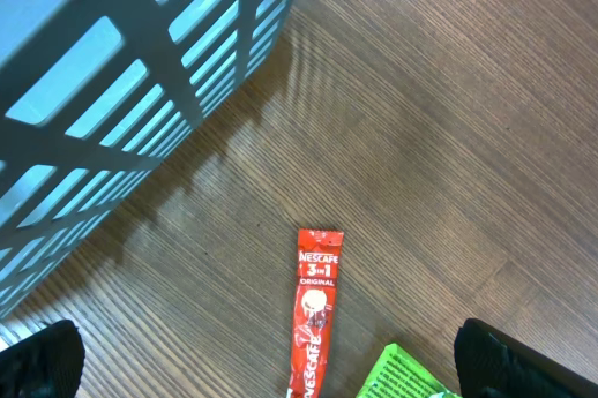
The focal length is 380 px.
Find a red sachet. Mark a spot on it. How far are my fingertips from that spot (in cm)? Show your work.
Where the fingertips would meet: at (267, 341), depth: about 9.5 cm
Red sachet: at (320, 242), depth: about 28.5 cm
Forward = object depth - fingertip depth = 28.5 - 9.5 = 19.0 cm
Right of the fingertips: about 3.8 cm
Down from the fingertips: about -0.8 cm
Distance = sqrt(forward^2 + right^2 + down^2) = sqrt(19.0^2 + 3.8^2 + (-0.8)^2) = 19.4 cm
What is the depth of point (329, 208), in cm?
29.3
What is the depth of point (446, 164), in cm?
29.7
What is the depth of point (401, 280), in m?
0.296
